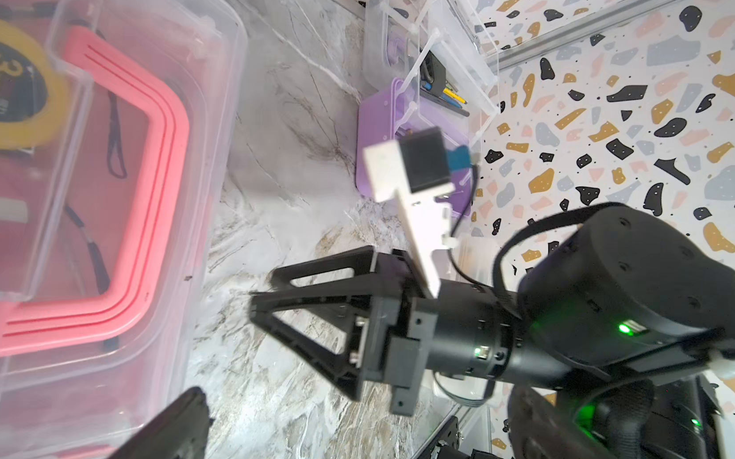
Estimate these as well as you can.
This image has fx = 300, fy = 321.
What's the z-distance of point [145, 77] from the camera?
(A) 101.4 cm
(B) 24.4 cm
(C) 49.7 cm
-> B
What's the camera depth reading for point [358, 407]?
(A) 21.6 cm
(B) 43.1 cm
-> B
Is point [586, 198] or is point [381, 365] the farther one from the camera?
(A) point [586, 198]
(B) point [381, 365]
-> A
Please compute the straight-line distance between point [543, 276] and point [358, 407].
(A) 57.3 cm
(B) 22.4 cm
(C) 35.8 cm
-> C
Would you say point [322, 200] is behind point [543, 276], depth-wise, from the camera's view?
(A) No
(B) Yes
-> B
